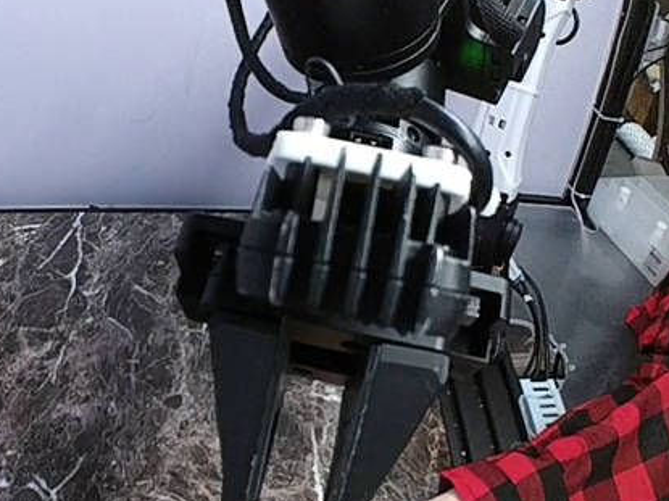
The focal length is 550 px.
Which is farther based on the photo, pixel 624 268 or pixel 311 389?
pixel 624 268

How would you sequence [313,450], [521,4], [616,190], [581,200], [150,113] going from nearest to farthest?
[521,4] → [313,450] → [150,113] → [616,190] → [581,200]

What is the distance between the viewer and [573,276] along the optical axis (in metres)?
0.657

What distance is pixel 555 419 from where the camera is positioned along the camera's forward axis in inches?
18.95

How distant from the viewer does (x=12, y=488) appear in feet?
1.196

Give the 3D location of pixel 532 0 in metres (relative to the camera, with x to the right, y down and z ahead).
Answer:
(0.095, -0.117, 0.232)

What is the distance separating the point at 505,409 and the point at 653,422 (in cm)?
14.7

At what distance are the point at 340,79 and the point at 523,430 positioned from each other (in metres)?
0.405

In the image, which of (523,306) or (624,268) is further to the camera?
(624,268)

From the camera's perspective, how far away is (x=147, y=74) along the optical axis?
0.636 meters

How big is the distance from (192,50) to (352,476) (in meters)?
0.594

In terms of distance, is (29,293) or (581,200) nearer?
(29,293)

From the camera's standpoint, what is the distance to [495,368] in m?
0.529

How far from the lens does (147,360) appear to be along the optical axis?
0.493 meters

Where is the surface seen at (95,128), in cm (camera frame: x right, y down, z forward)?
(-31.2, -16.8, 67.6)

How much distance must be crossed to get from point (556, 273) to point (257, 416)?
59.5cm

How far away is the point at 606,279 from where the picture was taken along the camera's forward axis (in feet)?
2.157

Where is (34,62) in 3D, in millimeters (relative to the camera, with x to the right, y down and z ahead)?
(-374, -250, 608)

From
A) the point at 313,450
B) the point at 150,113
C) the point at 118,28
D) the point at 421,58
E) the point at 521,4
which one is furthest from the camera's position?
the point at 150,113

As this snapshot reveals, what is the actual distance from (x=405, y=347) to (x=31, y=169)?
0.738 meters

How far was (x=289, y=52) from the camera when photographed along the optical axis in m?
0.176

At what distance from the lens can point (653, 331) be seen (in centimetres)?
51.4

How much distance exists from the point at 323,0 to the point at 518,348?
47.6 cm
